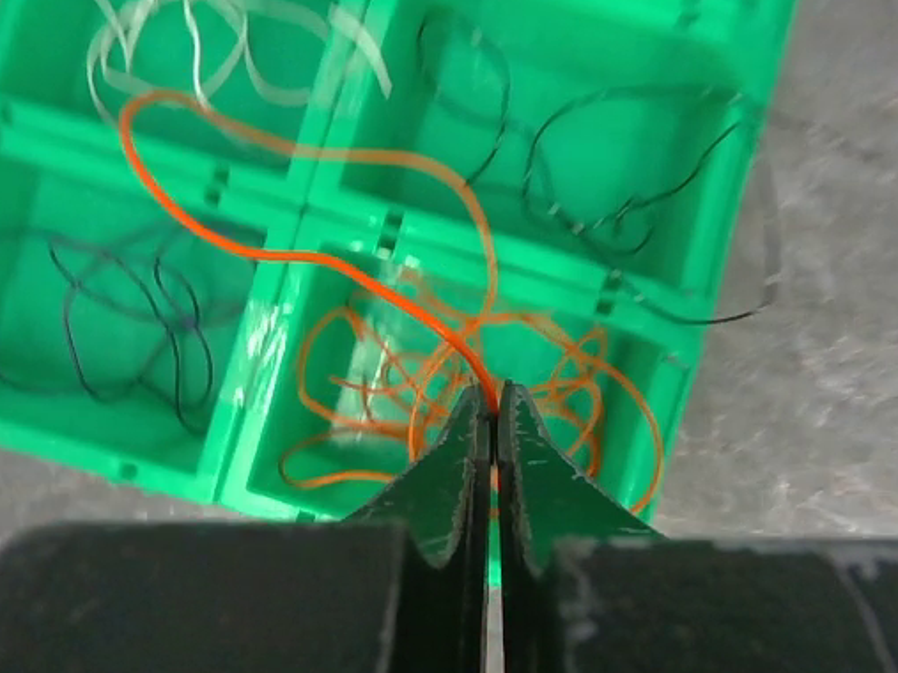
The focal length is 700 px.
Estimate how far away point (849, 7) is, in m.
0.363
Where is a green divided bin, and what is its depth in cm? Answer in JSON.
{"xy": [4, 206], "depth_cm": 32.6}
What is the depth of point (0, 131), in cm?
26.8
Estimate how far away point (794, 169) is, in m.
0.358
